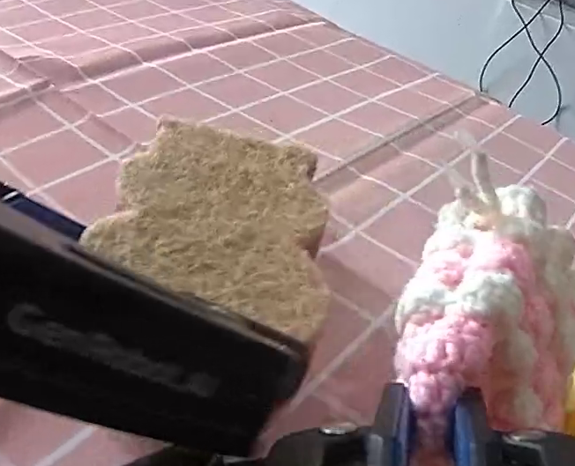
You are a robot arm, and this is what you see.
Estimate the camera's range to the point at (541,104). In centimeters, please.
=> 138.0
How far is the point at (104,51) from me, looking through this camera (centimeters)?
=> 41.9
Please tell me the depth of the point at (513,151) as seen from the camera. In centimeters, please.
=> 41.5
If I'm looking through this camera, how far away is the point at (119,51) (centimeters)?
=> 42.2
How far is the point at (104,51) to the point at (541,104) (centimeters)?
=> 119.2
What distance separates the point at (494,314) from the point at (418,110) (centimeters)?
=> 31.4
